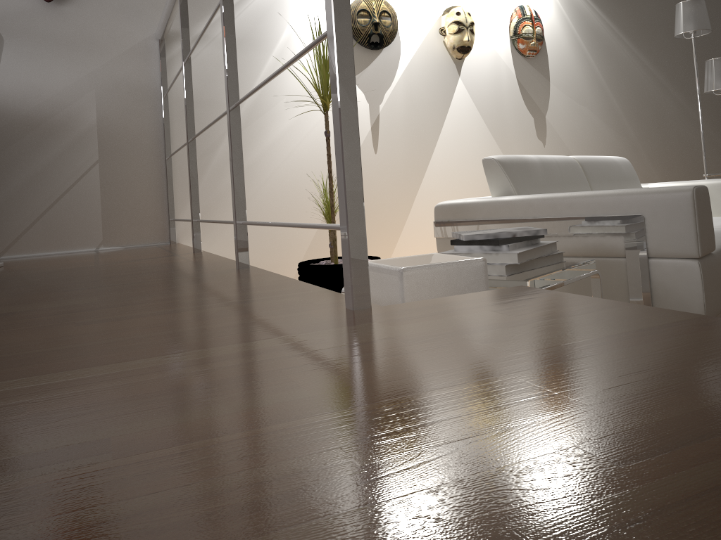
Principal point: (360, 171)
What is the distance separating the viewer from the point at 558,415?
1.39ft

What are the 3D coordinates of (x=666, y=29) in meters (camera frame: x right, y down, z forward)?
(2.20, -1.02, 4.43)

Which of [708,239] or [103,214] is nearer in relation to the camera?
[708,239]

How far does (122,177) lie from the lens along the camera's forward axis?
2.91 metres

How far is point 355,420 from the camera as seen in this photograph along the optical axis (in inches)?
17.4

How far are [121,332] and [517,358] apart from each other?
53 centimetres

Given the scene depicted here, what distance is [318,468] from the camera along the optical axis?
0.37 meters

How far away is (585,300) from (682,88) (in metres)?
4.22

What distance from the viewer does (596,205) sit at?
1.91 m

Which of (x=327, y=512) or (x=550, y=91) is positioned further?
(x=550, y=91)

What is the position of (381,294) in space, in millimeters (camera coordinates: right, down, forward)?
(40, 239, 1191)

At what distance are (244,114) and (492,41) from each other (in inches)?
64.4

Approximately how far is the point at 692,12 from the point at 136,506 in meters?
4.13

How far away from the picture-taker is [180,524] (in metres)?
0.31

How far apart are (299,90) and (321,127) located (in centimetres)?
23

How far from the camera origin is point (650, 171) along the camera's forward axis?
4275 millimetres

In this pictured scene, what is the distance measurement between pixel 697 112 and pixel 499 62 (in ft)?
5.74

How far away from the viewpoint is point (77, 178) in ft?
9.30

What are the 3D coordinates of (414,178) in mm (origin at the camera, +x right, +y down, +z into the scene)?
(309, 39, 3533)

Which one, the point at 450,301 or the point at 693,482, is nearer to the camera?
the point at 693,482

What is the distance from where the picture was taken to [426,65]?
11.9 ft

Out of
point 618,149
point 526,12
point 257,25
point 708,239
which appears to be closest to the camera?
point 708,239

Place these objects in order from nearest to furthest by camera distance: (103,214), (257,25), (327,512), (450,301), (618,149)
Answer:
(327,512) < (450,301) < (103,214) < (257,25) < (618,149)
